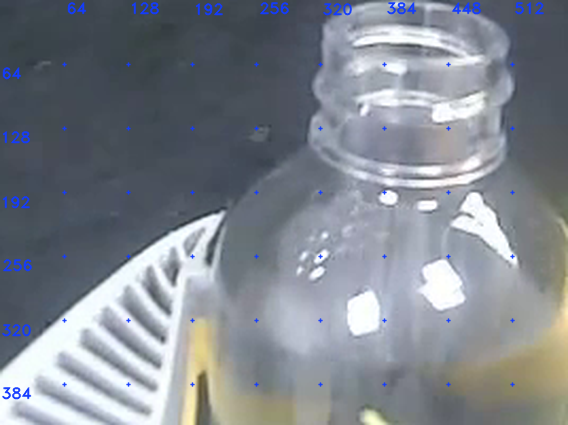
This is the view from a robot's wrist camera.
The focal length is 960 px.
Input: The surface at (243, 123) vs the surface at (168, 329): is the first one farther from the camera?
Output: Yes
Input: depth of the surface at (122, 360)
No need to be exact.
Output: Maybe 11 cm.
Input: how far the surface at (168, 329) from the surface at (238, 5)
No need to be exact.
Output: Roughly 9 cm in a straight line.
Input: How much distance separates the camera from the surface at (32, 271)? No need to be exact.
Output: That's 18 cm.
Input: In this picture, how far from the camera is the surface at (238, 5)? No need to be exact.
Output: It's 18 cm away.
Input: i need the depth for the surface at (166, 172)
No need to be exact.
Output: About 18 cm from the camera.
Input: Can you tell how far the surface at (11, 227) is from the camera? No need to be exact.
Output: Around 18 cm.
